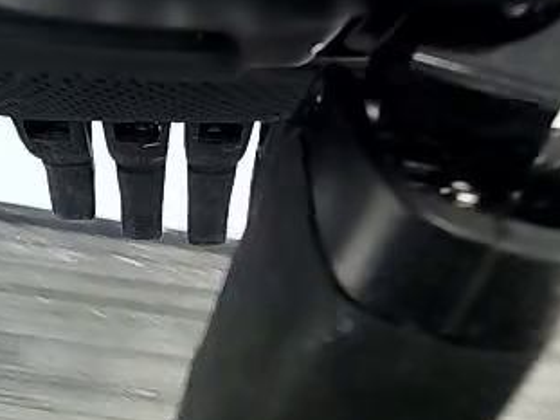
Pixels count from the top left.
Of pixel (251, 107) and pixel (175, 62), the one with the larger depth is pixel (251, 107).
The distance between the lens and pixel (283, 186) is 6.5 cm.
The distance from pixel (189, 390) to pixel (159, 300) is 50.6 cm.
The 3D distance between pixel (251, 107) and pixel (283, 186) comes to 2.7 cm.
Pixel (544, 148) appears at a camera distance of 6.8 cm.
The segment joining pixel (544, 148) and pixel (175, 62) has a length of 4.3 cm.
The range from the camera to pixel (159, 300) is 57.1 cm.
